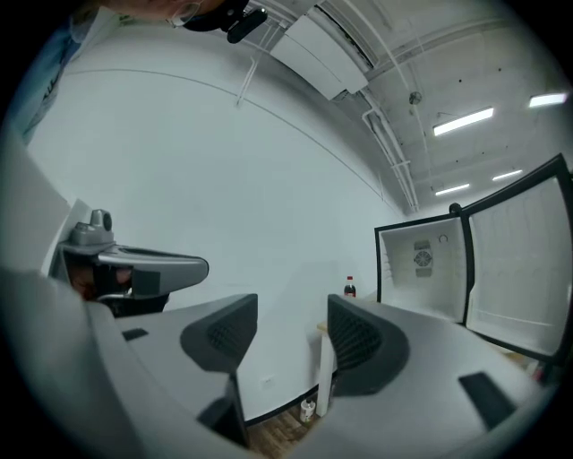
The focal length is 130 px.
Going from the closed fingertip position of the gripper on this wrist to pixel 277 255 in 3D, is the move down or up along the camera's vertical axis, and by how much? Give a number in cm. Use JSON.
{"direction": "down", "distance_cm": 9.5}

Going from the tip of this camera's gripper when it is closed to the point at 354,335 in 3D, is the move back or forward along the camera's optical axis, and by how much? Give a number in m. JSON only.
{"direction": "back", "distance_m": 0.038}

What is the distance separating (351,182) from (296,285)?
4.001 ft

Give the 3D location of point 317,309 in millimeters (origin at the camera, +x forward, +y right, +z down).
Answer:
(800, 180, 541)

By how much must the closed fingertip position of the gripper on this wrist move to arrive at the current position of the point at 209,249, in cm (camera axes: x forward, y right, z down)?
(40.3, -32.6, 4.0)

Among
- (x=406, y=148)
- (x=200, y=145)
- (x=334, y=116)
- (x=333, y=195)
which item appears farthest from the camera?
(x=406, y=148)

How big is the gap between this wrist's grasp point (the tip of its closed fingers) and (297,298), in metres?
0.717

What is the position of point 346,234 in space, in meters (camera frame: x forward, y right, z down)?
(1.146, 0.504, 0.065)

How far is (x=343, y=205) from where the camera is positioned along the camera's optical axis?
1.179m

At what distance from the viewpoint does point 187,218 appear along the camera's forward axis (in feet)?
1.552

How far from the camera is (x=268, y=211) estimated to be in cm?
70.9

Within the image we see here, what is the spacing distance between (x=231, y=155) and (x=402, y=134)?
2.649 metres

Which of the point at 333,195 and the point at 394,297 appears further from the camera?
the point at 333,195

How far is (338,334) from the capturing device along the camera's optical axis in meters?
0.087

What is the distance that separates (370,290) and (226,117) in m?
2.005

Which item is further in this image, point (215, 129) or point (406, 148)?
point (406, 148)

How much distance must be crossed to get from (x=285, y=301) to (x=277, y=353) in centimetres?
30.4

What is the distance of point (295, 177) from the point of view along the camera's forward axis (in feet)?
2.835

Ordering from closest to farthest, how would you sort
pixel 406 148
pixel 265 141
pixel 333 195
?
pixel 265 141, pixel 333 195, pixel 406 148

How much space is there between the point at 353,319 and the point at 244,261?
1.918 feet

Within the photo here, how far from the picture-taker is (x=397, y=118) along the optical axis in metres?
1.372

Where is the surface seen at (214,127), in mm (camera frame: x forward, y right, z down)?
(575, -402, -530)

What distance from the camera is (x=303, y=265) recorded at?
0.795 m

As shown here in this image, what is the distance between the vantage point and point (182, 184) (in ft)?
1.543

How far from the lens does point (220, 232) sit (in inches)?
21.60

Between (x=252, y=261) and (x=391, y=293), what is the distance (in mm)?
785

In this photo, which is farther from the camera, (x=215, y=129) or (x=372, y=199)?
(x=372, y=199)
